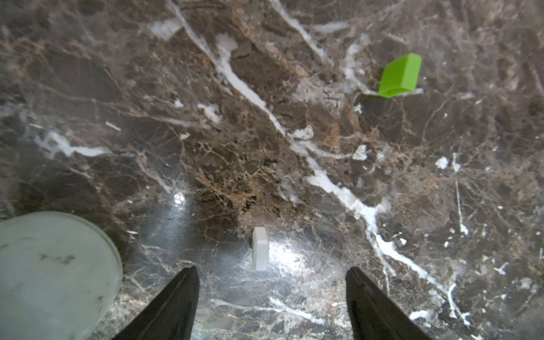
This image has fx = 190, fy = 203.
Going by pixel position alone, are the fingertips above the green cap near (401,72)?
no

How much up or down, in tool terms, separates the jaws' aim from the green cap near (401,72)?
up 86 millimetres

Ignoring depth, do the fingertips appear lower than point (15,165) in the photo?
yes

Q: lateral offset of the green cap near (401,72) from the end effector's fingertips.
right 69 millimetres

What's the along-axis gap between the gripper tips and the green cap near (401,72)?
48 millimetres

